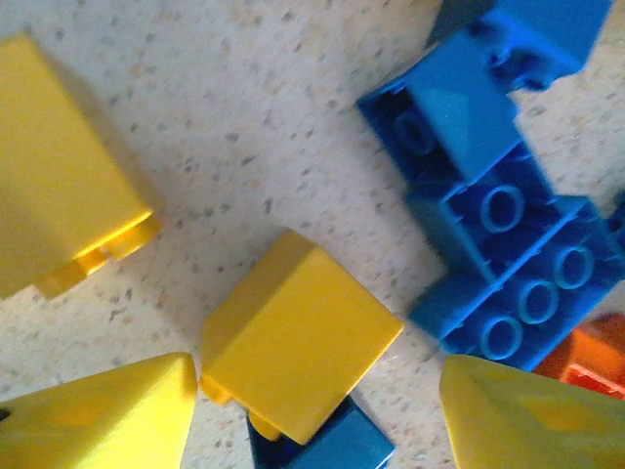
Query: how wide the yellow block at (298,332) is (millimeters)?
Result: It measures about 41 mm.
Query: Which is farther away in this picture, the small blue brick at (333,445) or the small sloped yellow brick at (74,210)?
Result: Farther: the small blue brick
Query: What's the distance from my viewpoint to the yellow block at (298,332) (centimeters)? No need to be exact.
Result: 9 cm or so.
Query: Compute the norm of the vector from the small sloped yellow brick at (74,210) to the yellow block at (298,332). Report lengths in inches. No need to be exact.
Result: That's roughly 2 in.
